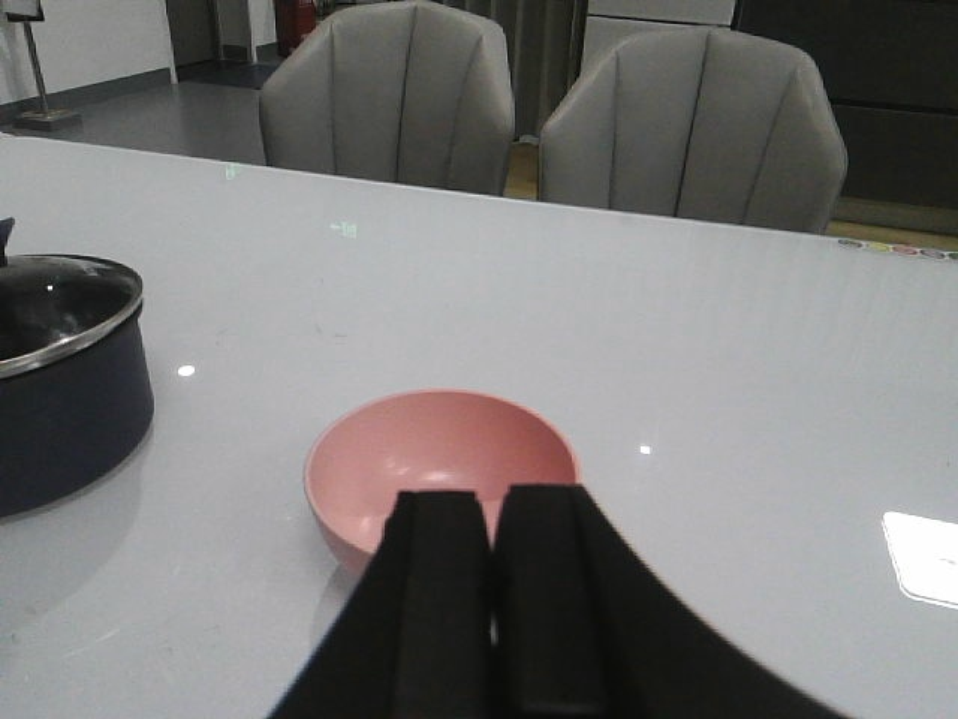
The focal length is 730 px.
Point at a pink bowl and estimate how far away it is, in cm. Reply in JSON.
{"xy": [430, 438], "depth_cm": 41.3}
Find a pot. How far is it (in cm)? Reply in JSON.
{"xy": [75, 381], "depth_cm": 38.5}
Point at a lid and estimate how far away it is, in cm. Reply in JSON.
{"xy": [62, 300], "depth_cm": 49.7}
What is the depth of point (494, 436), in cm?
40.6
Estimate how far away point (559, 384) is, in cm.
54.0
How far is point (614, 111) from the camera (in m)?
1.26
